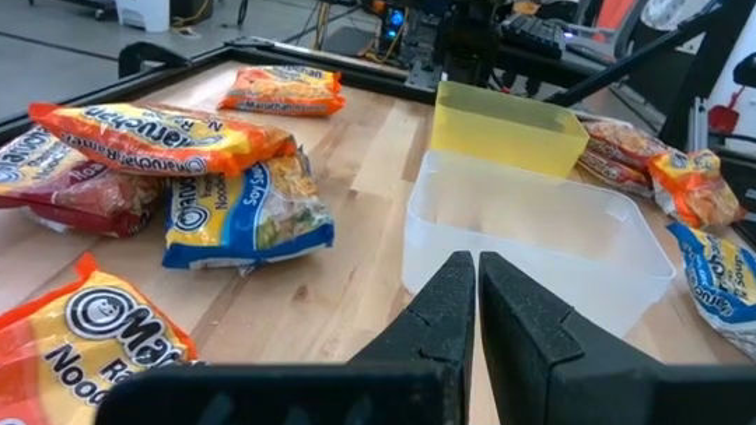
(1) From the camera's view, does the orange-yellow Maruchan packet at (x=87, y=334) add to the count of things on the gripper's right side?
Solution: no
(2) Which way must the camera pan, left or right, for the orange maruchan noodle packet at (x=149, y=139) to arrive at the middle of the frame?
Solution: left
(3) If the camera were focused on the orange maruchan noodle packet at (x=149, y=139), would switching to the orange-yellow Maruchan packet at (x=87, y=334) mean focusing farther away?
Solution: no
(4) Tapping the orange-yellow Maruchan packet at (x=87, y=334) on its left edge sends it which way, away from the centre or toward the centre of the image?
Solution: toward the centre
